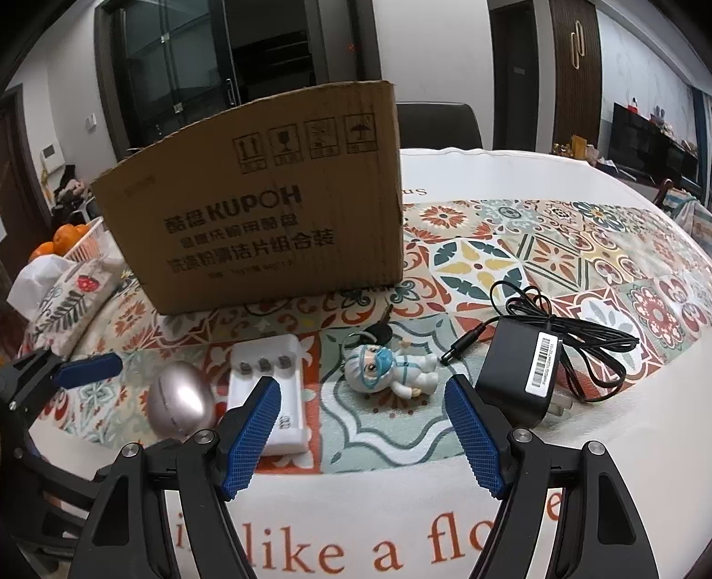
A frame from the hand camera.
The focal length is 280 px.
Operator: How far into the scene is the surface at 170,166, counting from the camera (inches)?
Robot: 5.3 inches from the camera.
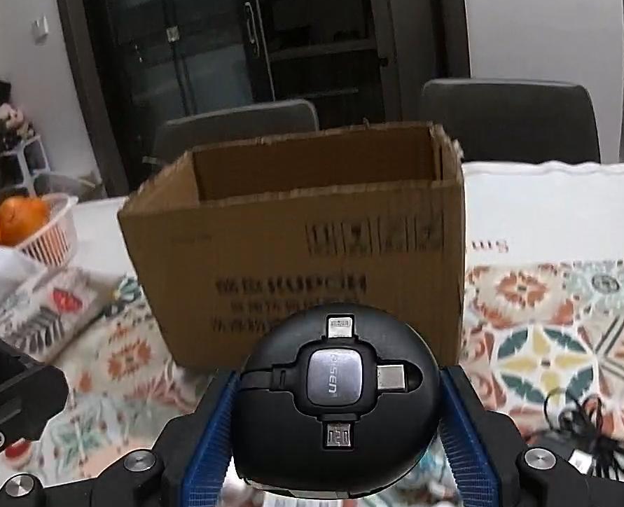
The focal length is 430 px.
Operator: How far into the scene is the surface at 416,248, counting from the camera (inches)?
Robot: 9.3 inches from the camera.
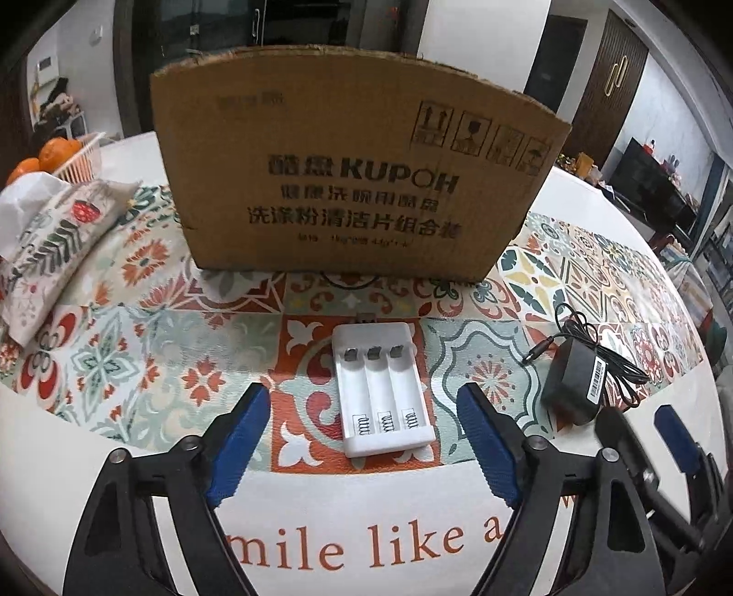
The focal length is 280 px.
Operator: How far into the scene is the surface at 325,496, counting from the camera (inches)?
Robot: 4.7 inches from the camera.
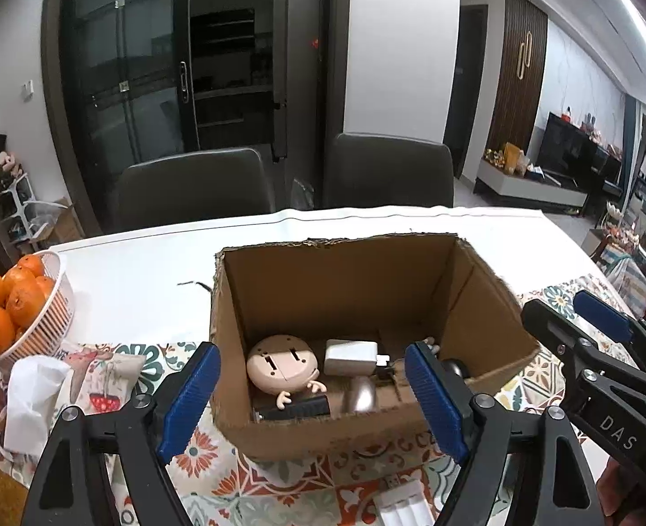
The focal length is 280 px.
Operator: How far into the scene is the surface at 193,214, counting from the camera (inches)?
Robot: 22.2 inches from the camera.
